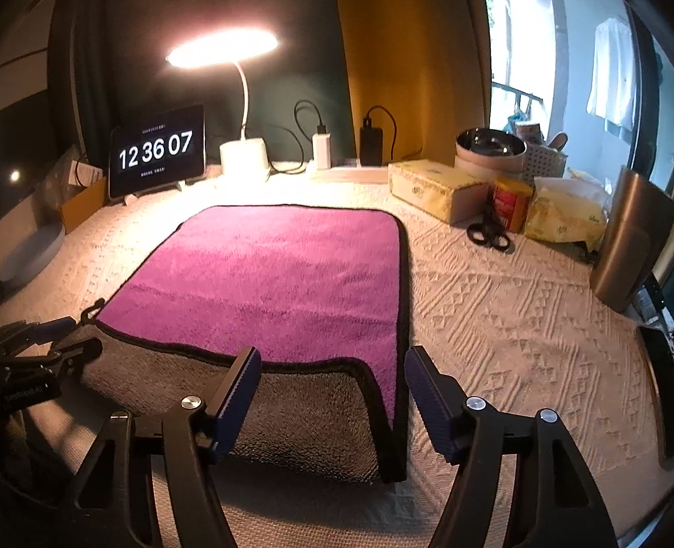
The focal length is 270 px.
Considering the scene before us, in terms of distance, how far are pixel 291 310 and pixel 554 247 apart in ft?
1.12

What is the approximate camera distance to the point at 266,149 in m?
0.47

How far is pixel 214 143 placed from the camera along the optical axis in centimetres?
50.3

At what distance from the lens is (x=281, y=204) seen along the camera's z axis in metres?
0.36

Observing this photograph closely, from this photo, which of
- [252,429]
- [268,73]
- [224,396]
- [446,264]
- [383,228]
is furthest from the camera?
[268,73]

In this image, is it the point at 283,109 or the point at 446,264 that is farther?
the point at 283,109

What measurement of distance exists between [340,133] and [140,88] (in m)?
0.51

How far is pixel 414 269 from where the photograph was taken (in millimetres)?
250

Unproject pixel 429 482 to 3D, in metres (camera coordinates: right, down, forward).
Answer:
(0.051, 0.112, 0.106)

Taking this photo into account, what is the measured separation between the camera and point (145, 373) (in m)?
0.14

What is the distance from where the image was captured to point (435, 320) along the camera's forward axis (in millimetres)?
199

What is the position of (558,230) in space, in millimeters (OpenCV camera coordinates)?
(280, -56, 249)

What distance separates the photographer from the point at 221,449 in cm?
6.1

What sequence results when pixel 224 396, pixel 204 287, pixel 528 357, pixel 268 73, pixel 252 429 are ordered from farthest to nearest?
pixel 268 73 → pixel 204 287 → pixel 528 357 → pixel 252 429 → pixel 224 396

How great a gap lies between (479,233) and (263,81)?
45.8cm

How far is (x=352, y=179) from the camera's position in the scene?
0.44 metres

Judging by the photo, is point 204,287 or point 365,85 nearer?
point 204,287

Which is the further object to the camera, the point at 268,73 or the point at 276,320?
the point at 268,73

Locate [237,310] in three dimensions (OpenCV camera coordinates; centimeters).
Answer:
(-8.1, 2.9, 20.7)

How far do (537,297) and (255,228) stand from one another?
0.32 meters

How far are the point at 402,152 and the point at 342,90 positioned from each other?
16.6 centimetres

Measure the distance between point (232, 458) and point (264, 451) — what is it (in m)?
0.02

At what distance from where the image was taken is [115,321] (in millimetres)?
187
